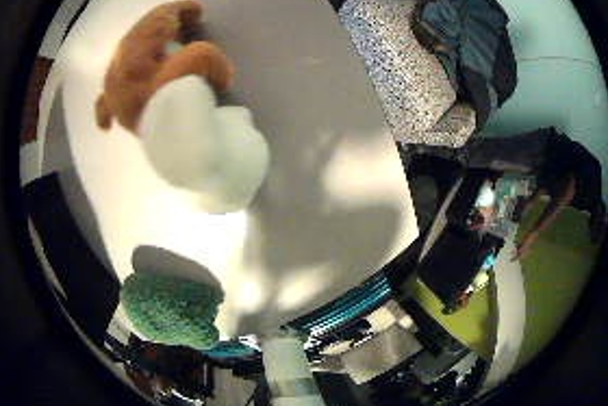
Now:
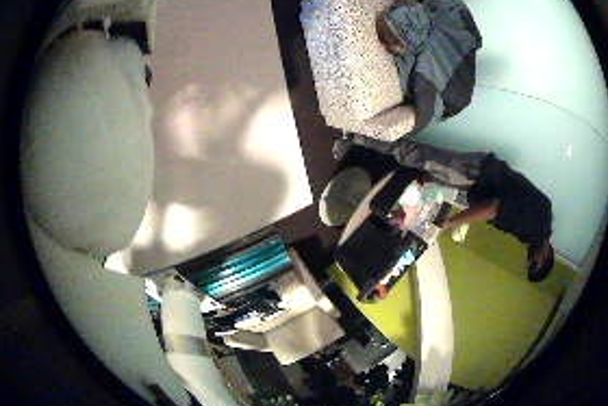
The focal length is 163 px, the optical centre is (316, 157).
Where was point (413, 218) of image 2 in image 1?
[491, 219]
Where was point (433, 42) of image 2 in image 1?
[467, 31]
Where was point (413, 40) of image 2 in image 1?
[450, 35]
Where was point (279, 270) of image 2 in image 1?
[380, 301]
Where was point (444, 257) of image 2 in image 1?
[518, 251]
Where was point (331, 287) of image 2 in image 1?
[406, 303]
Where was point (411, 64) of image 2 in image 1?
[455, 59]
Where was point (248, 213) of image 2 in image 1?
[367, 261]
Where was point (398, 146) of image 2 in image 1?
[464, 148]
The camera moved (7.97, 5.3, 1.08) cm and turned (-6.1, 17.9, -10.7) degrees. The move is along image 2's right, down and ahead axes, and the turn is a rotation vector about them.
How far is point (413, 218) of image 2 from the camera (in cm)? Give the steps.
Same point in image 1: (491, 219)
Lens distortion: too large to triangulate
Depth by eye ≈ 79.7 cm
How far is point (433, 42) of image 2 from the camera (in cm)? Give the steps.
Same point in image 1: (467, 31)
Lens distortion: too large to triangulate
Depth by eye ≈ 63.0 cm
